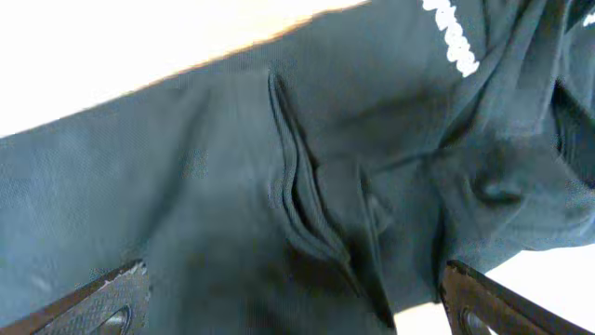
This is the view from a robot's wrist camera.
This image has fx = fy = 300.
Along the tool's pointing axis, how far past the tip is the small white logo near 466,64? Round it. Reply in plain English. The small white logo near 466,64: 14 cm.
How far is the small white logo near 466,64 displaced sideways from the gripper fingers? Round it. Reply in plain English. It's 11 cm right.
Determine the vertical component, in the gripper camera image, of the small white logo near 466,64's offset from the gripper's pointing line. Round it. Reply in plain English. You need 5 cm up.
